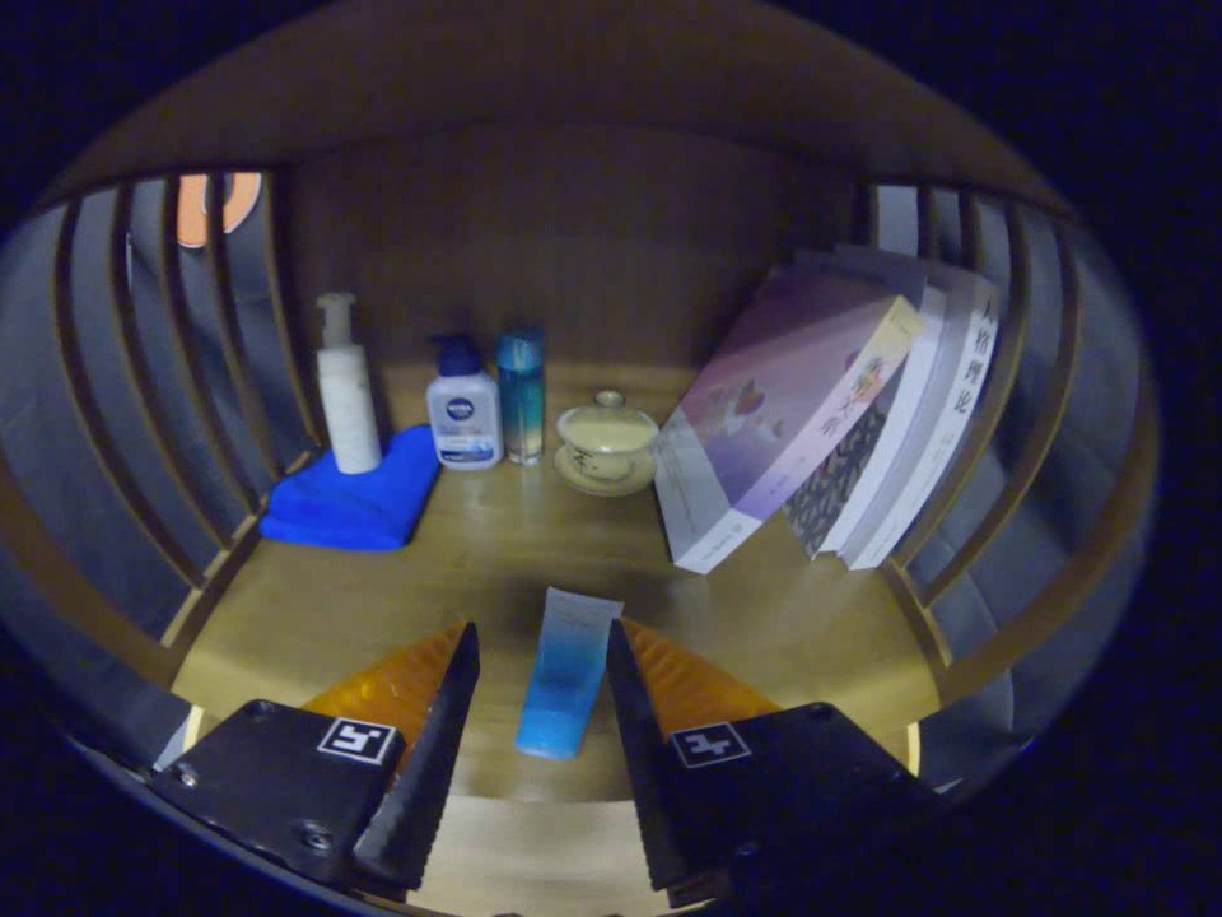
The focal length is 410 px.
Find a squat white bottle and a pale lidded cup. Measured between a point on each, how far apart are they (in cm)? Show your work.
Squat white bottle: at (462, 405), depth ≈ 32.5 cm
Pale lidded cup: at (605, 441), depth ≈ 30.9 cm
Offset across the image ≈ 11.9 cm
Depth offset = 32.5 − 30.9 = 1.6 cm
Total distance = √(offset across the image² + depth offset²) = √(11.9² + 1.6²) = 12.0 cm
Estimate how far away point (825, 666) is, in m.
0.185
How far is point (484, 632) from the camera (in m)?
0.226
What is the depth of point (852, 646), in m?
0.193
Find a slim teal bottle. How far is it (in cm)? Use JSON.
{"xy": [519, 394], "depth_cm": 33.6}
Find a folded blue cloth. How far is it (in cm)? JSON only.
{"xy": [355, 501], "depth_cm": 29.3}
